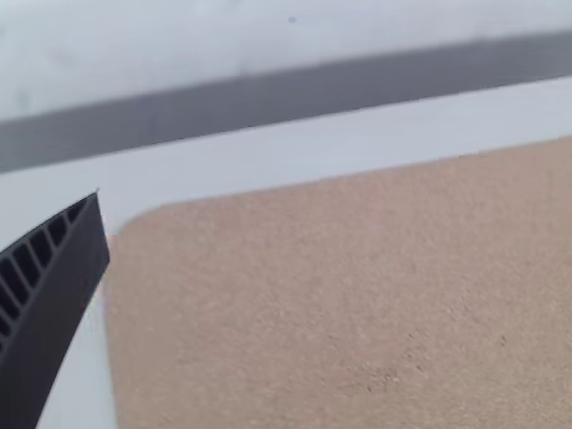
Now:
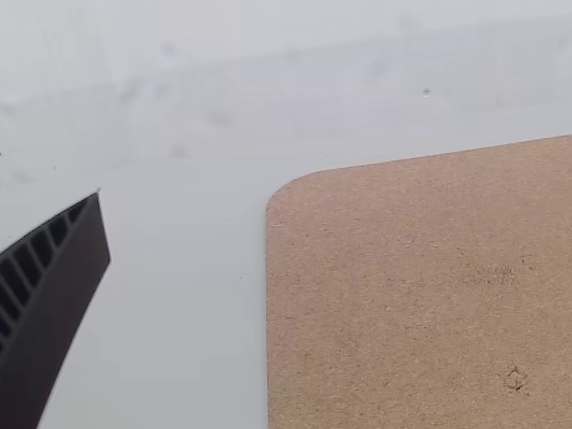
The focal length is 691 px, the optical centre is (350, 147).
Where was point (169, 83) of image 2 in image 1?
[3, 24]
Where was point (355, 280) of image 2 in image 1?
[209, 380]
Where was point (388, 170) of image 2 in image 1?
[243, 210]
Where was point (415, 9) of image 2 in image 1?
out of view
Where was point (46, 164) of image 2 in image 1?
out of view
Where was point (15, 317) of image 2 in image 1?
on the gripper
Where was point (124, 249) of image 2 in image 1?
out of view
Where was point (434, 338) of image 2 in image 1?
out of view
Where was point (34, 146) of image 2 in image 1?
out of view
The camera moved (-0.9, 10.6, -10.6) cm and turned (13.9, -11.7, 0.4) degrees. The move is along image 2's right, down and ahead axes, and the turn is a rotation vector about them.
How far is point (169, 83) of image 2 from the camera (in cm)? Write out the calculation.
In image 1: (3, 24)
Lens distortion: too large to triangulate
Depth ≈ 76.7 cm
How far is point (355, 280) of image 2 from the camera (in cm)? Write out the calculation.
In image 1: (209, 380)
Lens distortion: too large to triangulate
Depth ≈ 37.9 cm
